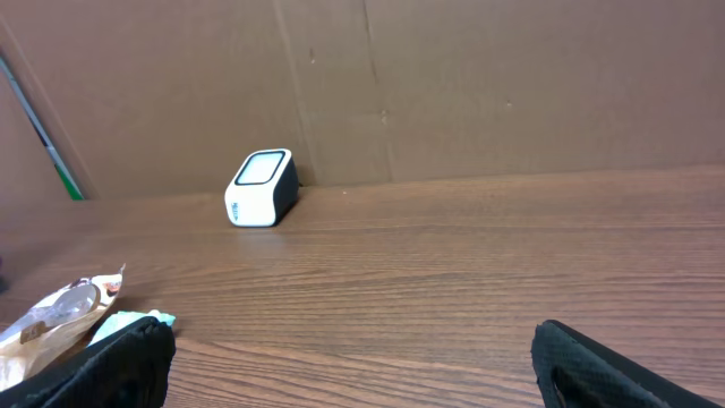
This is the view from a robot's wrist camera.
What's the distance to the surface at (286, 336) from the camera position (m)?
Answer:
0.360 m
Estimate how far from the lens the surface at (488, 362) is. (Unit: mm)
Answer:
292 mm
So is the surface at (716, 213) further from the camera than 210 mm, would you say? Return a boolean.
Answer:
True
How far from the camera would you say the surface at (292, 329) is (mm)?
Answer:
366 mm
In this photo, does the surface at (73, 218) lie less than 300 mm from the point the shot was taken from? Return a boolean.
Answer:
False
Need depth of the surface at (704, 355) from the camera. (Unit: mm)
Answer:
265 mm
